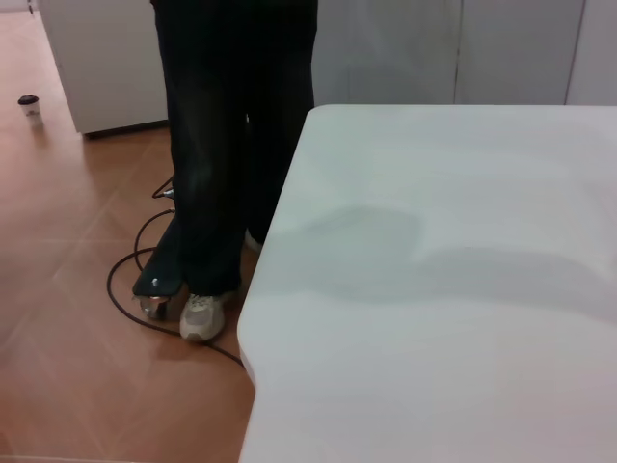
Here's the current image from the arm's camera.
the point at (176, 241) depth estimate ... 150 cm.
depth of the point at (561, 47) ... 172 cm.
the point at (101, 97) vs the point at (282, 132) nearer ... The point at (282, 132).
